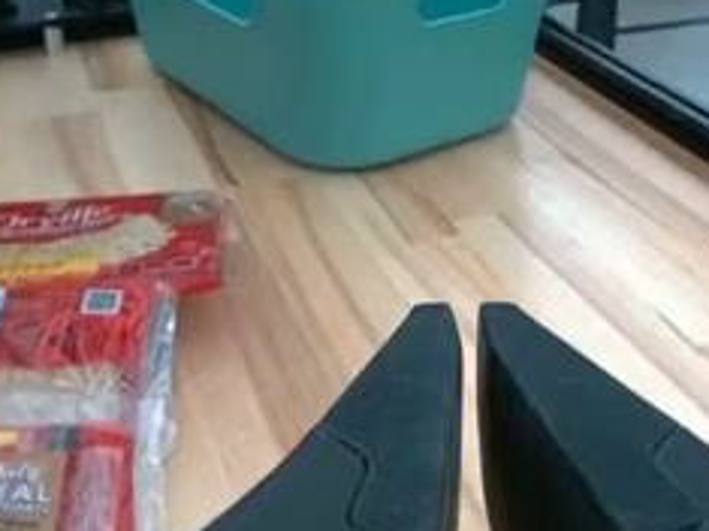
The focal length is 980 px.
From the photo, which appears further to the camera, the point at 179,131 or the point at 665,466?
the point at 179,131

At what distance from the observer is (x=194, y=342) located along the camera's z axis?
0.390 metres

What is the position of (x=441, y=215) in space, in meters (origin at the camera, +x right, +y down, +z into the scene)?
(0.042, -0.025, 0.475)

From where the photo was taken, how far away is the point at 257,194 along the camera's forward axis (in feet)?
1.626

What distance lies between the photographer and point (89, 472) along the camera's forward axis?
0.298 m

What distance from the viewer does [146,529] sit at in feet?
0.991

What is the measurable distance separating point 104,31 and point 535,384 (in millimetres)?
682

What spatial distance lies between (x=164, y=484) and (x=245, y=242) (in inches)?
6.00

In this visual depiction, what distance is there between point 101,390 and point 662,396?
0.649 ft

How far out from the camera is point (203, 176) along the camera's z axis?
20.19 inches

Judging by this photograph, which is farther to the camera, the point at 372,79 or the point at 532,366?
the point at 372,79

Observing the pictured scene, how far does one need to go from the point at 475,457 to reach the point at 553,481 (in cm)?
2.0

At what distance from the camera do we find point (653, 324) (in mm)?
399

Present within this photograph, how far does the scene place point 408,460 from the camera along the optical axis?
0.230ft

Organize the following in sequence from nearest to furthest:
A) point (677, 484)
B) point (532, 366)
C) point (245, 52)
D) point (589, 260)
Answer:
point (677, 484) → point (532, 366) → point (589, 260) → point (245, 52)

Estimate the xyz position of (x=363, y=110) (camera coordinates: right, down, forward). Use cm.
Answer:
(0.5, -7.7, 48.0)

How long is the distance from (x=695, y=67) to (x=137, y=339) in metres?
2.790

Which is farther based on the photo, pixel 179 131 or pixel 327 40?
pixel 179 131

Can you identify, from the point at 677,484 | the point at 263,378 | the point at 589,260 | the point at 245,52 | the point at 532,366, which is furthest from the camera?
the point at 245,52

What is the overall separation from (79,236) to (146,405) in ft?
0.365

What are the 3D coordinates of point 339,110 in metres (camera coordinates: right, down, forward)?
(-0.007, -0.078, 0.485)

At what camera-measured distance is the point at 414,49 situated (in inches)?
18.48

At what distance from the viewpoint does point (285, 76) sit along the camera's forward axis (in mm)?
498
